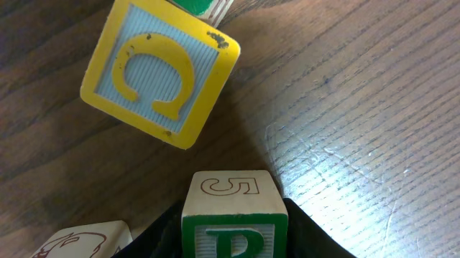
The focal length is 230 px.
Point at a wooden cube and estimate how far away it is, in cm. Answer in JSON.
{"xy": [235, 212], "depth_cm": 6.6}
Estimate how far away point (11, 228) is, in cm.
9.3
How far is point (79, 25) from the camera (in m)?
0.078
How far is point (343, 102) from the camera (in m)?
0.088
